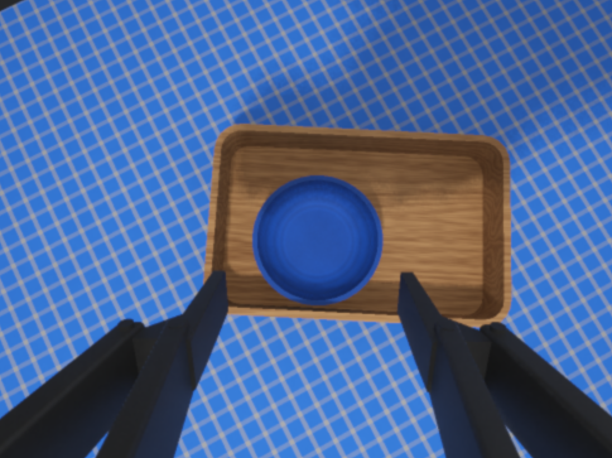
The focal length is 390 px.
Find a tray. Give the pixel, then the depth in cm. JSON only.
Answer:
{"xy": [414, 201], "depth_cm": 26.2}

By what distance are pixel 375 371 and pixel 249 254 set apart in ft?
0.370

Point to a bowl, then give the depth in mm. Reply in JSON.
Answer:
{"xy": [317, 240], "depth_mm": 256}

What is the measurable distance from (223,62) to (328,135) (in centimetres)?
10.3

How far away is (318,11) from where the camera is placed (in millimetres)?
284

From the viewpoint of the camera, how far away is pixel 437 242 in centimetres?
25.8

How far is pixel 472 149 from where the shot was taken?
0.251 metres

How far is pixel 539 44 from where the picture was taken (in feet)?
0.911

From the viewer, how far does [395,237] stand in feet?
0.851

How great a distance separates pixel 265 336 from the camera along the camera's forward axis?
0.840ft

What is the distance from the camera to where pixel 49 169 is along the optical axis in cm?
27.3

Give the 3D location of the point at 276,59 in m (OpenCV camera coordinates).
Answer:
(-0.020, -0.121, 0.280)

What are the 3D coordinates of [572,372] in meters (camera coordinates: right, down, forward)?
(0.173, 0.094, 0.249)

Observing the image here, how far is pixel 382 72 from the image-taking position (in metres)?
0.277

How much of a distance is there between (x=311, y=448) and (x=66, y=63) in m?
0.313
